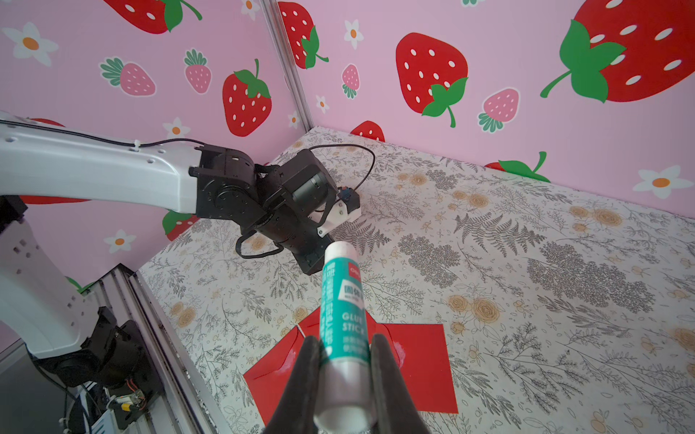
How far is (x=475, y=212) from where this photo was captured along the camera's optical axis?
0.514m

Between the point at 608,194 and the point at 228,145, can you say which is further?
the point at 228,145

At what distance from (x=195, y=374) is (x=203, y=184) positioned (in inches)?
13.32

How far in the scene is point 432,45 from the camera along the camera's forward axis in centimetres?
51.4

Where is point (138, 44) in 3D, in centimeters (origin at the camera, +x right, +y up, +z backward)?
(-45.8, 35.2, -54.2)

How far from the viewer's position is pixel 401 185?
616mm

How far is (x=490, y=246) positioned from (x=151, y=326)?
27.10 inches

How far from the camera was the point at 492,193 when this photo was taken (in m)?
0.537

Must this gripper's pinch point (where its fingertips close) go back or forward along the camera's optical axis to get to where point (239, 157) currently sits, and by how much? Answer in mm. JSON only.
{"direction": "forward", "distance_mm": 220}

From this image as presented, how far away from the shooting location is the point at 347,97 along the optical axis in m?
0.756

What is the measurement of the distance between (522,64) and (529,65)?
0.010 m

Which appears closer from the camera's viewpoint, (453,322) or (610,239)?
(453,322)

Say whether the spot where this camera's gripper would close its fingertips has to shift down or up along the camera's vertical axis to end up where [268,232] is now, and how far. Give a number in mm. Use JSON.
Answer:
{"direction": "up", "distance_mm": 26}

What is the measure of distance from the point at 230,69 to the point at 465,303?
2.623 feet

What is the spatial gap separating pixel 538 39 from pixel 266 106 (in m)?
0.721

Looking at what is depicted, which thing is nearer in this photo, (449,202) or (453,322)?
(453,322)

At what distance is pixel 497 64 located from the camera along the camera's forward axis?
1.514 feet

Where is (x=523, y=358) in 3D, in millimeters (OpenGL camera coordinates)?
(248, -188, -335)

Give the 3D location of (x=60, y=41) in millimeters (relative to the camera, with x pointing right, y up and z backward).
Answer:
(-539, 304, -461)

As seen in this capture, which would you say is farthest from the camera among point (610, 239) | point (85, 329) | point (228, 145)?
point (228, 145)

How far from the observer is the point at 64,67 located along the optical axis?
0.474m

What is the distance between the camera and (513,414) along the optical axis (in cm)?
30.3

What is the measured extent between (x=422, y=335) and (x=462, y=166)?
0.412 metres

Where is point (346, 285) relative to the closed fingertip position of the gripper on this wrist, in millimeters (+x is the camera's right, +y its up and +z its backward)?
(1, 21, -11)

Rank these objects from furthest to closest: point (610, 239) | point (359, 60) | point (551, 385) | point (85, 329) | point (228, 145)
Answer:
point (228, 145) > point (359, 60) > point (610, 239) > point (85, 329) > point (551, 385)

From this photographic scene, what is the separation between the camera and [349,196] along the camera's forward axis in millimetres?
421

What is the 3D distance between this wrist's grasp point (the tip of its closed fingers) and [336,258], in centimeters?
4.0
